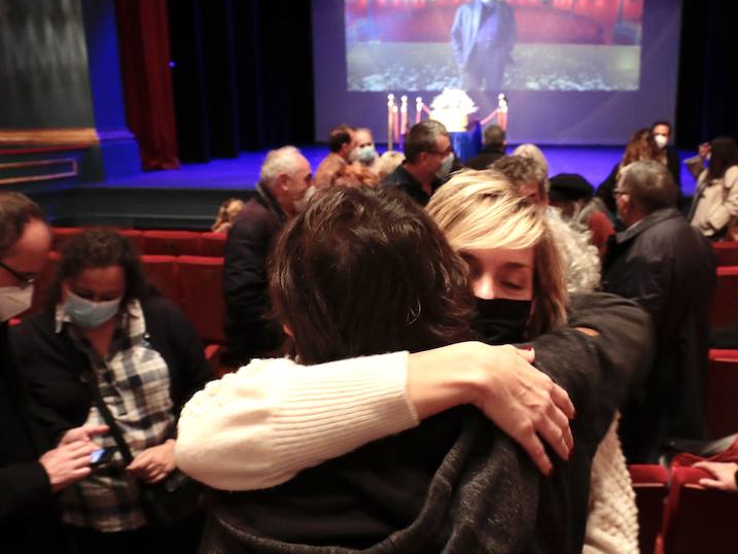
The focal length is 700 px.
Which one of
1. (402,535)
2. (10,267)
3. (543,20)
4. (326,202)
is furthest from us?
(543,20)

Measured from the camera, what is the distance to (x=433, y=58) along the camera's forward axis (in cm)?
1152

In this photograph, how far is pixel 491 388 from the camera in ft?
2.05

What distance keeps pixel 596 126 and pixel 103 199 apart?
24.9ft

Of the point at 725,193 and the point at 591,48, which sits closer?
the point at 725,193

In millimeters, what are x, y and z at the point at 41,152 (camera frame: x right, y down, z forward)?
(-3650, -1407, 8224)

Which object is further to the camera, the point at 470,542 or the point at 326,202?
the point at 326,202

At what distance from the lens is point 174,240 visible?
540 cm

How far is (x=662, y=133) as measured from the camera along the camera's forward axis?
5.47 meters

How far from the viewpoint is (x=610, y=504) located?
2.94 feet

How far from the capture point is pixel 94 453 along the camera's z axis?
1690 millimetres

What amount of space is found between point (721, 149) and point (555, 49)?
287 inches

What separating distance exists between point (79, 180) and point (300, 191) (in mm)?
6829

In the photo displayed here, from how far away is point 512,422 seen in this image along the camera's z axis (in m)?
0.64

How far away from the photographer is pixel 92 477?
176cm

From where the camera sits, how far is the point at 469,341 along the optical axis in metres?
0.73

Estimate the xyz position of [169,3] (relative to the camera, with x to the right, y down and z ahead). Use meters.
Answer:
(-3.04, -4.24, 11.04)

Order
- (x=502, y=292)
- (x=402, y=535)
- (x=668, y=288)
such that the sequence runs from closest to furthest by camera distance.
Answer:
(x=402, y=535)
(x=502, y=292)
(x=668, y=288)

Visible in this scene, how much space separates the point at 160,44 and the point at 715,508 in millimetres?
9987

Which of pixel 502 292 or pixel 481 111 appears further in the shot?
pixel 481 111

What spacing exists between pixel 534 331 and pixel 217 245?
4.18m

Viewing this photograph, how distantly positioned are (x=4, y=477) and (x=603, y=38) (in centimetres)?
1119

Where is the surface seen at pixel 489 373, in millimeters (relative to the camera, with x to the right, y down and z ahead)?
(111, 87, 628)
